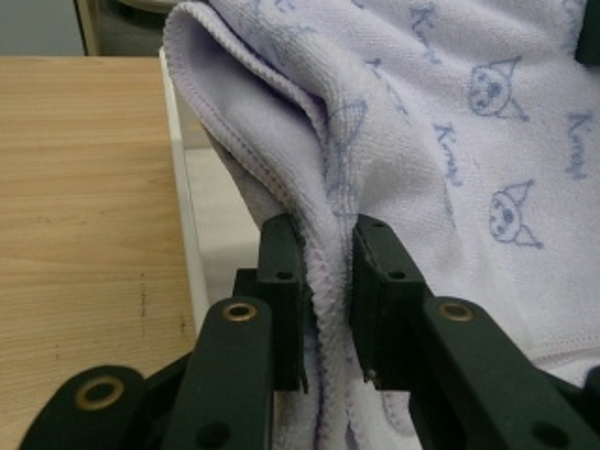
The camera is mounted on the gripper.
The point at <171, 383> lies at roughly 6.6 centimeters from the camera.
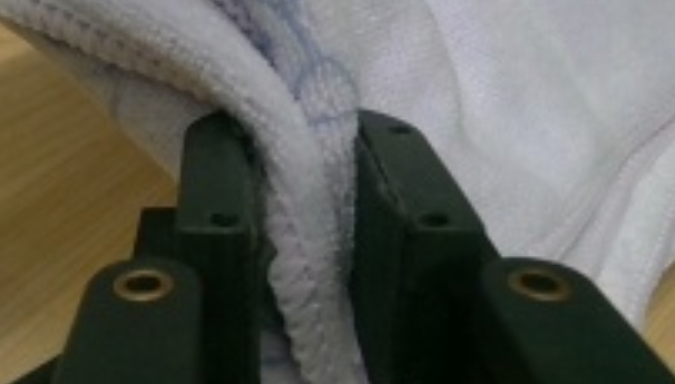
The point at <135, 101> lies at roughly 10.8 centimeters from the camera.
